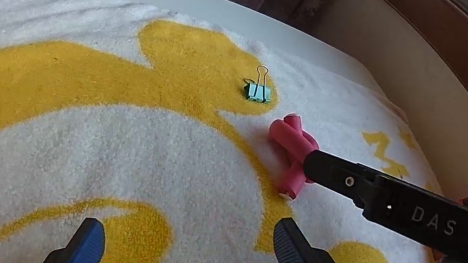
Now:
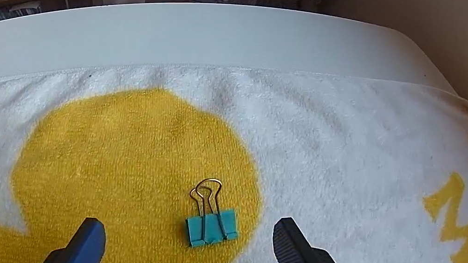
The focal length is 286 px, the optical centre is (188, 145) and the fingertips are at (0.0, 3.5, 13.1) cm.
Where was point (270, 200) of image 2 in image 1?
[281, 96]
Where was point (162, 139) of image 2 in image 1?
[225, 54]
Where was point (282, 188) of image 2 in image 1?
[286, 94]
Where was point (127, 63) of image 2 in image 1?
[194, 16]
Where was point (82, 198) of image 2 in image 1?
[185, 63]
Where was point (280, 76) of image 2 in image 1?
[282, 52]
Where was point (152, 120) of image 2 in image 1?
[218, 45]
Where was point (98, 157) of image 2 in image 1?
[193, 49]
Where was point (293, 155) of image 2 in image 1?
[290, 84]
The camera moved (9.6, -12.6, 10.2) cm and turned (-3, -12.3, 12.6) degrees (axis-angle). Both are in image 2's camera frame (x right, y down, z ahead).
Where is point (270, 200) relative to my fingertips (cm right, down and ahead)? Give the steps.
In image 1: (281, 96)
Lens distortion: small
Corrected for the turn = (281, 96) rotated by (3, 12.3, -12.6) degrees = (340, 46)
Shift in y = 46 - 200 = -154 px
Pixels from centre = 46 - 145 = -99 px
Depth = (focal length · move down - pixels from centre · move ahead) / shift = (286 · (-12.6) - (-99) · 10.2) / (-154) = (-3603.6 - (-1009.8)) / (-154) = -2593.8 / (-154) = 16.8 cm
Right of the camera ≈ 5.0 cm
Down from the camera ≈ 3.3 cm
Offset = (right, down, depth) - fingertips = (5.0, 3.3, 16.8) - (0.0, 3.5, 13.1) = (5.0, -0.2, 3.7) cm
Is that point where the fingertips would close? no
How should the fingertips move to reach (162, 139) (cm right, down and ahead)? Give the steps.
In image 1: (225, 54)
Lens distortion: small
Corrected for the turn = (225, 54) rotated by (3, 12.3, -12.6) degrees = (267, 19)
Shift in y = 19 - 139 = -120 px
Pixels from centre = 19 - 145 = -126 px
Depth = (focal length · move down - pixels from centre · move ahead) / shift = (286 · (-12.6) - (-126) · 10.2) / (-120) = (-3603.6 - (-1285.2)) / (-120) = -2318.4 / (-120) = 19.3 cm
Right of the camera = (x - centre x) · depth / focal length = (162 - 188) · 19.3 / 286 = -1.8 cm
Down from the camera = (y - centre y) · depth / focal length = (139 - 145) · 19.3 / 286 = -0.4 cm
Offset = (right, down, depth) - fingertips = (-1.8, -0.4, 19.3) - (0.0, 3.5, 13.1) = (-1.8, -3.9, 6.2) cm
Is that point where the fingertips would close? no
